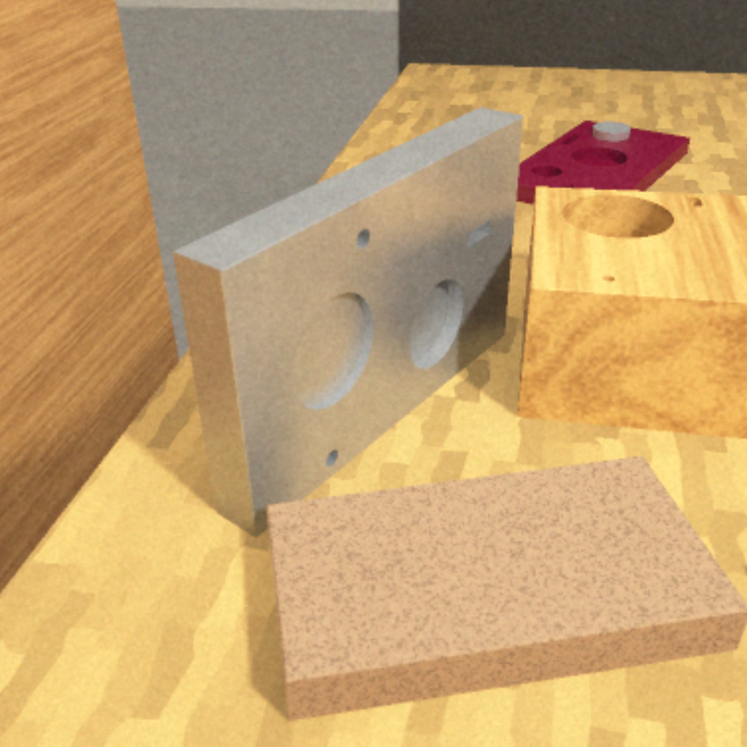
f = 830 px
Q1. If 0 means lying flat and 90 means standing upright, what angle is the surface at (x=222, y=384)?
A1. 90 deg

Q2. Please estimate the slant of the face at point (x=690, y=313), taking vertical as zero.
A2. 0 deg

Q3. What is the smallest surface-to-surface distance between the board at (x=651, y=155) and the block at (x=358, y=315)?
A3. 15.7 cm

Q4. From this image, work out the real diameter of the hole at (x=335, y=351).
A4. 4.6 cm

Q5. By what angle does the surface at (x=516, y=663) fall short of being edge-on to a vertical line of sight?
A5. 0 deg

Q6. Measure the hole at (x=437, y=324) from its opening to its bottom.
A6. 0.8 cm

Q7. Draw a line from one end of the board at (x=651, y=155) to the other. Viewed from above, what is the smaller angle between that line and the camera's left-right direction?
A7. 55 deg

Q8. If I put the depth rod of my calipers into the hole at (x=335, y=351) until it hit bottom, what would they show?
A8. 0.4 cm

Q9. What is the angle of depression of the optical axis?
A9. 34 deg

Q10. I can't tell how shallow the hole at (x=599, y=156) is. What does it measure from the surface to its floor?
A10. 0.9 cm

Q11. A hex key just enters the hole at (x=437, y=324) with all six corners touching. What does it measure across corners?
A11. 4.1 cm

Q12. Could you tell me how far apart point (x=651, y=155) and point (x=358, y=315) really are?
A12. 37.1 cm

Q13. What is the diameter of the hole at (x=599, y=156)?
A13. 3.9 cm

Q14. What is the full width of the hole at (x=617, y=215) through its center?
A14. 5.0 cm

